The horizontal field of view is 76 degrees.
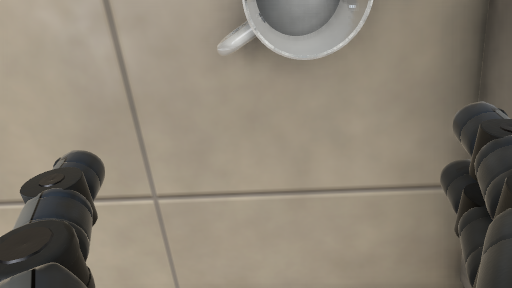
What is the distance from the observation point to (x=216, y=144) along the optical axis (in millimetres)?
365

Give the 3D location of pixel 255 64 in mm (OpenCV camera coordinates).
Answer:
(0, -79, 324)

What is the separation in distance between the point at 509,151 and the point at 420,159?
0.304 m

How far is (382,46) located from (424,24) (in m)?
0.040

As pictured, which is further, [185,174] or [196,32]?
[185,174]

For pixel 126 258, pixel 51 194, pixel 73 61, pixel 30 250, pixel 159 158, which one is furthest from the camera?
pixel 126 258

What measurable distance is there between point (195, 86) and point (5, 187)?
0.278 meters

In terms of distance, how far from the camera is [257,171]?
0.378m

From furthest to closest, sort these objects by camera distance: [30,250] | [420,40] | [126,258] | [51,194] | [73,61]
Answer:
[126,258], [73,61], [420,40], [51,194], [30,250]

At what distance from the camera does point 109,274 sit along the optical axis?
46.1cm

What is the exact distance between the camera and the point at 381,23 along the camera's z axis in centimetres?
30.3

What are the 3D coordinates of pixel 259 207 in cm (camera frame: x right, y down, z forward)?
(0.4, 7.7, 40.0)

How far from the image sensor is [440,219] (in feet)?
1.301

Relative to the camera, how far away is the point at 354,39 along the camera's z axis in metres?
0.310

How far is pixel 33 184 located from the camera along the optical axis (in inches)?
4.17

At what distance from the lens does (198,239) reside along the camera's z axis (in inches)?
16.77

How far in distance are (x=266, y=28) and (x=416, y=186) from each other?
0.824 feet

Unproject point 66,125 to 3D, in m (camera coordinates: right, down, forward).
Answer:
(-0.209, -0.020, 0.362)

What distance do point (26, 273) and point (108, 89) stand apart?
305 millimetres

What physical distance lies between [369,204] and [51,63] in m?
0.380

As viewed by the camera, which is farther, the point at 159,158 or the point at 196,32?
the point at 159,158

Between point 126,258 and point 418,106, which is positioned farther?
point 126,258

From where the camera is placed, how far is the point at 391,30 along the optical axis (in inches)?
12.03
